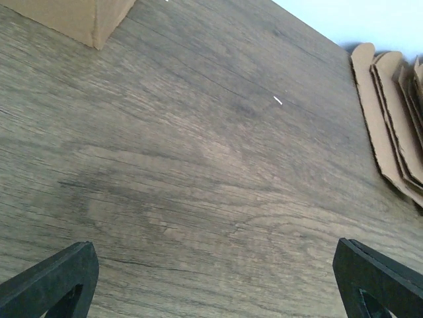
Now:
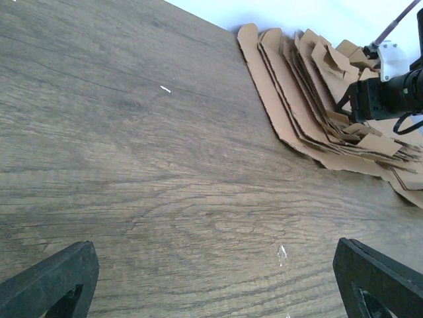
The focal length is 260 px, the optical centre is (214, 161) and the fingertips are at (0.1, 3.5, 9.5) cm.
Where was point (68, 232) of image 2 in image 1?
[183, 221]
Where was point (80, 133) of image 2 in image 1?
[203, 130]
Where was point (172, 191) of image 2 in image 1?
[273, 204]
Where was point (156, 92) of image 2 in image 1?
[270, 102]
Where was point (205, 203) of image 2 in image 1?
[300, 224]
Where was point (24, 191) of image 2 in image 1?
[155, 174]
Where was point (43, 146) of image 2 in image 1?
[173, 136]
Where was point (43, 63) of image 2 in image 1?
[181, 59]
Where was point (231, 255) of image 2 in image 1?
[318, 285]
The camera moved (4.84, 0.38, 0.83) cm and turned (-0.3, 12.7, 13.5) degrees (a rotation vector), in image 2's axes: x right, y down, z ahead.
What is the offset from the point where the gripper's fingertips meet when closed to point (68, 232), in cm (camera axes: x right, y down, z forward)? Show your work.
Same point in image 1: (183, 221)
Lens distortion: small
Corrected for the turn = (183, 221) rotated by (0.3, -12.7, -13.5) degrees = (138, 235)
Disparity in x = 138 − 68 = 70 px
Pixels from centre = 138 − 214 = -76 px
Depth = (focal length × move right − pixels from centre × move ahead) / disparity = (260 × 4.84 − (-76) × 0.83) / 70 = (1258.4 − (-63.08)) / 70 = 1321.48 / 70 = 18.9 cm
Right of the camera ≈ -10.7 cm
Down from the camera ≈ 5.3 cm
Offset = (right, down, depth) − fingertips = (-10.7, 5.3, 18.9) − (0.1, 3.5, 9.5) = (-10.8, 1.8, 9.4) cm
Would the fingertips close on that exact spot? no
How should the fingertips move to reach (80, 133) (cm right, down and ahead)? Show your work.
Same point in image 1: (203, 130)
Lens distortion: small
Corrected for the turn = (203, 130) rotated by (0.3, -12.7, -13.5) degrees = (137, 138)
Disparity in x = 137 − 80 = 57 px
Pixels from centre = 137 − 214 = -77 px
Depth = (focal length × move right − pixels from centre × move ahead) / disparity = (260 × 4.84 − (-77) × 0.83) / 57 = (1258.4 − (-63.91)) / 57 = 1322.31 / 57 = 23.2 cm
Right of the camera = (x − centre x) × depth / focal length = (80 − 214) × 23.2 / 260 = -12.0 cm
Down from the camera = (y − centre y) × depth / focal length = (133 − 161) × 23.2 / 260 = -2.5 cm
Offset = (right, down, depth) − fingertips = (-12.0, -2.5, 23.2) − (0.1, 3.5, 9.5) = (-12.1, -6.0, 13.7) cm
Would the fingertips close on that exact spot? no
